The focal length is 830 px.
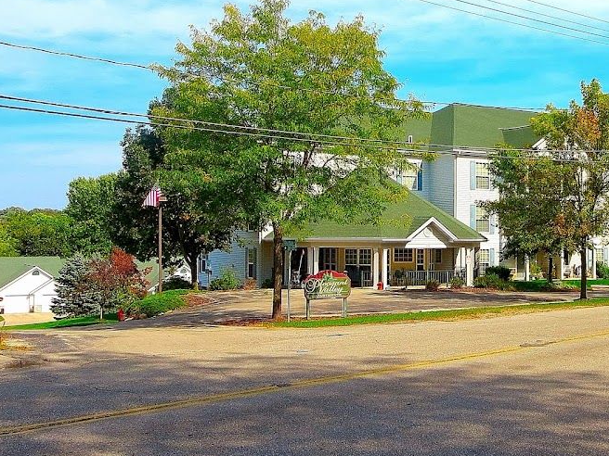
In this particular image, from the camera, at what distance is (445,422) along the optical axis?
32.5ft

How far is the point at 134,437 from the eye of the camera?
9262 mm

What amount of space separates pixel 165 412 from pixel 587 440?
5094 millimetres

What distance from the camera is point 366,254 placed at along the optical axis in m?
47.4

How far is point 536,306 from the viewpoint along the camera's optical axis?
99.9 feet

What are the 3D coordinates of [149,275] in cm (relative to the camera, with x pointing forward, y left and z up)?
(5492, 982, -304)

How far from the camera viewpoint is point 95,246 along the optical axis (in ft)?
215

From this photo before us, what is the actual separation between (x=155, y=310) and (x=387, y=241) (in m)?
13.8

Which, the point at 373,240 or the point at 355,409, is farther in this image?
the point at 373,240

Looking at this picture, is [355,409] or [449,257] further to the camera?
[449,257]

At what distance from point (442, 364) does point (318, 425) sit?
5283 mm

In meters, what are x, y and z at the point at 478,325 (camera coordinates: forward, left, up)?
(22.35, -4.75, -2.67)

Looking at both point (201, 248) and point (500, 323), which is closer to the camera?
point (500, 323)

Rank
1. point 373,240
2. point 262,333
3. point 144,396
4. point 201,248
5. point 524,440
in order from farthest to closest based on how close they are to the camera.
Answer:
point 201,248 → point 373,240 → point 262,333 → point 144,396 → point 524,440

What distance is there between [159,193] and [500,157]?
18616 mm

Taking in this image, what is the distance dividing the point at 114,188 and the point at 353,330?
3949 centimetres

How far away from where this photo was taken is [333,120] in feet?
82.5

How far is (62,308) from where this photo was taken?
42.6 meters

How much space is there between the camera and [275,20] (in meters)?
25.4

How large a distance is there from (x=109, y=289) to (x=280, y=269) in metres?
13.0

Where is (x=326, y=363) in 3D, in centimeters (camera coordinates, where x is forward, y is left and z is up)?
(1489, -41, -242)

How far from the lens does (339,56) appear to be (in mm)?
24945

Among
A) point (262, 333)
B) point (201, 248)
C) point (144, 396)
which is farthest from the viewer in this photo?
point (201, 248)
